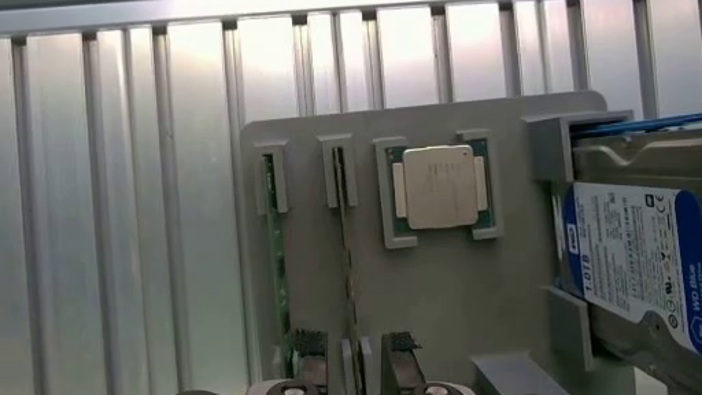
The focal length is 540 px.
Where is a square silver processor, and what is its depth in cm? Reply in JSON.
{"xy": [440, 184], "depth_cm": 28.6}
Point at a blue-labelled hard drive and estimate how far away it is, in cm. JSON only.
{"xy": [636, 272], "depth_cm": 22.2}
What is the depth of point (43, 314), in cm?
29.8
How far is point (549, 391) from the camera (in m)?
0.248
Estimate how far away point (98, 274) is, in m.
0.300
